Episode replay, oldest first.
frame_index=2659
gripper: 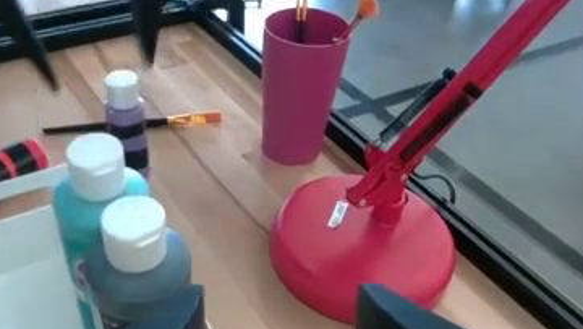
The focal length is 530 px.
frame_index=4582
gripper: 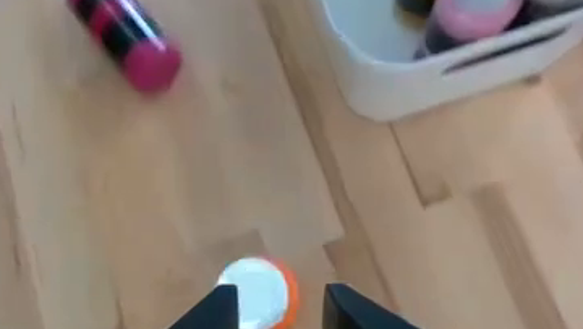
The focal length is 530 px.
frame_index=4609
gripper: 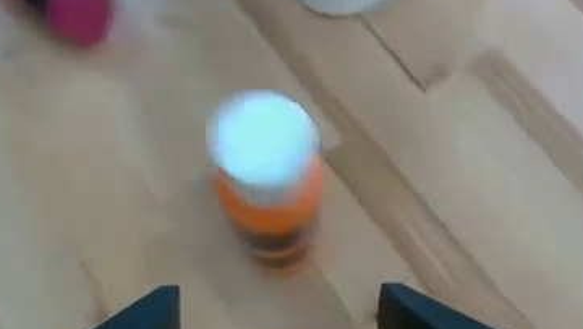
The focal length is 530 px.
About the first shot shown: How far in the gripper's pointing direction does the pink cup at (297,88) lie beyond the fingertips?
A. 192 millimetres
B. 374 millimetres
B. 374 millimetres

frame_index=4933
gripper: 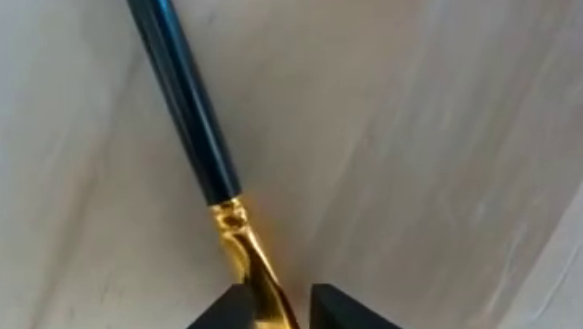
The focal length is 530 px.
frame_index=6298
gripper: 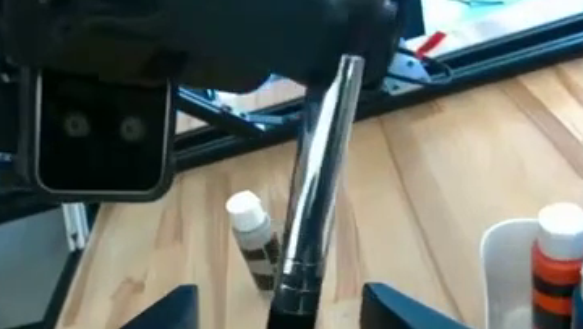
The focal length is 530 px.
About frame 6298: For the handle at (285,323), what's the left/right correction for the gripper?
3 millimetres to the left

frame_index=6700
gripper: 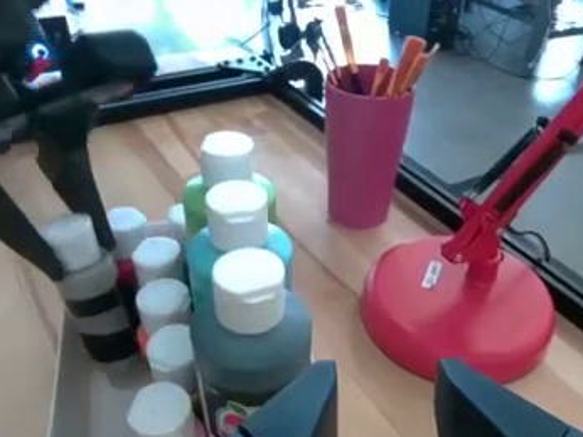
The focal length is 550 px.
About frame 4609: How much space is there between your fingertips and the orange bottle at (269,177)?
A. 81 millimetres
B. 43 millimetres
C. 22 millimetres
B. 43 millimetres

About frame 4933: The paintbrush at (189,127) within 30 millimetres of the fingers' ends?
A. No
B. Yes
A. No

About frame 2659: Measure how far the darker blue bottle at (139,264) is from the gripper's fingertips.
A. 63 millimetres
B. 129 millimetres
B. 129 millimetres

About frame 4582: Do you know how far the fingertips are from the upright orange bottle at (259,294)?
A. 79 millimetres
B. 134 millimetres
A. 79 millimetres

